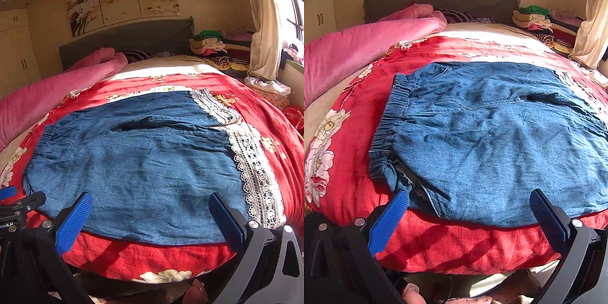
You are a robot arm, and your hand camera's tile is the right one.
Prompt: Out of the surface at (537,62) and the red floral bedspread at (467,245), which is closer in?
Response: the red floral bedspread at (467,245)

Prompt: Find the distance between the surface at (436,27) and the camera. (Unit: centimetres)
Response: approximately 72.3 centimetres

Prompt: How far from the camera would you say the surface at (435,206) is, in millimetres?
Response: approximately 141 millimetres

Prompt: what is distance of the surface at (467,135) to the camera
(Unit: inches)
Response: approximately 7.7 inches

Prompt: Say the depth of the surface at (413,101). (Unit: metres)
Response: approximately 0.229 metres

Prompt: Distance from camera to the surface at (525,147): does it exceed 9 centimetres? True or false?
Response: true

